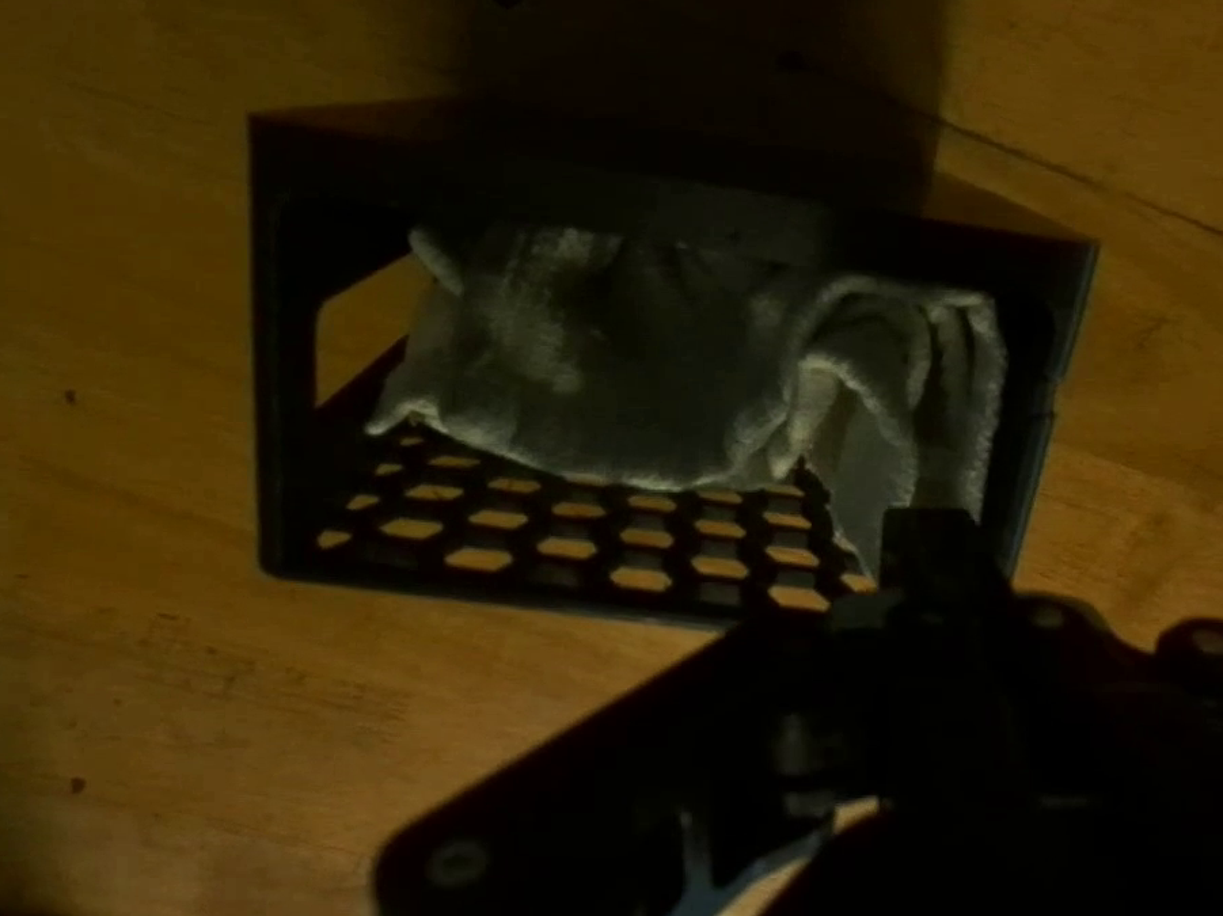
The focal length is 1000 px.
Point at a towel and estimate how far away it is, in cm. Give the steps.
Position in the image: (646, 363)
Edge pixels: (410, 329), (989, 445)
Size in the image = sqrt((989 - 410)^2 + (445 - 329)^2) = 591 px
Actual size ≈ 12.1 cm
Depth = focal length * actual size / size in the image = 1000 * 12.1 / 591 = 20.5 cm
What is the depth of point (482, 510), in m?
0.21
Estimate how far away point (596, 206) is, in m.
0.16
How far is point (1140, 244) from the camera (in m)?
0.29
